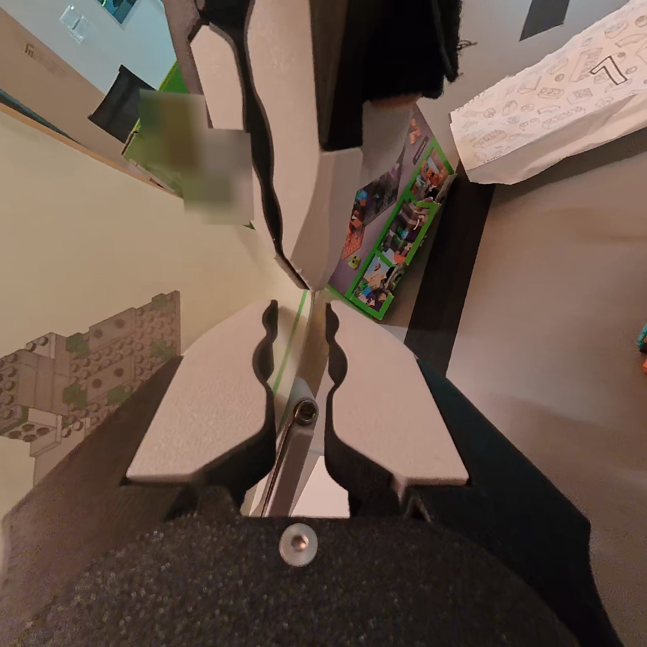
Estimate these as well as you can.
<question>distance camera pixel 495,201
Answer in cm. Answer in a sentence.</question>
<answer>In this image, the depth of pixel 495,201 is roughly 33.1 cm.</answer>
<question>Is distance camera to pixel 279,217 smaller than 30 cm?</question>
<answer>yes</answer>
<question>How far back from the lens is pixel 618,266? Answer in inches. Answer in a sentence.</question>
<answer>The estimated depth of pixel 618,266 from the camera is 9.8 in.</answer>
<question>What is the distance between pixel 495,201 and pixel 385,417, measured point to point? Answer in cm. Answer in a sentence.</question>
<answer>Pixel 495,201 and pixel 385,417 sit about 33.1 cm from each other.</answer>
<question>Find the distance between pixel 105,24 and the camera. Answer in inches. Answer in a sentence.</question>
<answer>Pixel 105,24 has a depth from the camera of 132.6 in.</answer>
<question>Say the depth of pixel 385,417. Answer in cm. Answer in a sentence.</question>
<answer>Pixel 385,417 sits 7.7 cm from the camera.</answer>
